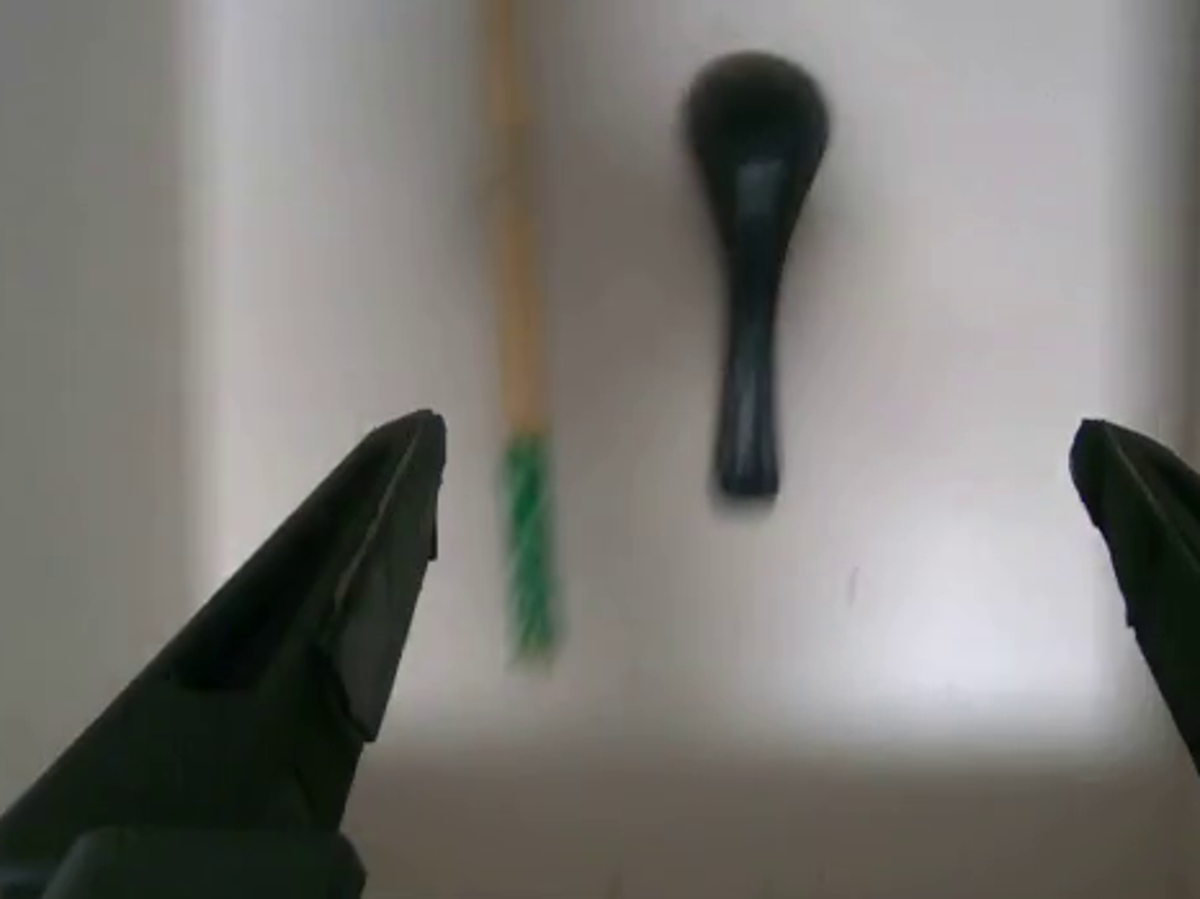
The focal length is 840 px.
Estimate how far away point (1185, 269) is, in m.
0.258
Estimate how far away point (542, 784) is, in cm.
26.6
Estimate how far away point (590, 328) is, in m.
0.266
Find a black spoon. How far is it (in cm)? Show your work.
Position in the image: (753, 99)
Opposite edges: (758, 55), (758, 498)
Span in pixels = 498 − 55 = 443 px
Actual span ≈ 13.6 cm
Distance = focal length × actual span / span in pixels = 840 × 13.6 / 443 = 25.8 cm
